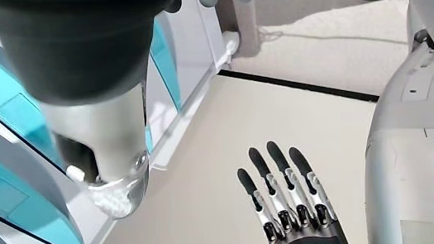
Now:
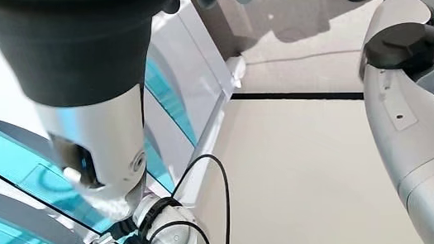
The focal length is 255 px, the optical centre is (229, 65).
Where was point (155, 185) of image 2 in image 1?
hidden
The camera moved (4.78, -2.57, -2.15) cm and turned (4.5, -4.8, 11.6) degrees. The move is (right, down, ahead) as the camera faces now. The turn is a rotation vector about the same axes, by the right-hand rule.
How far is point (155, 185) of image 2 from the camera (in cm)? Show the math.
In image 1: hidden, so can't triangulate
Depth by eye ≈ 55.7 cm
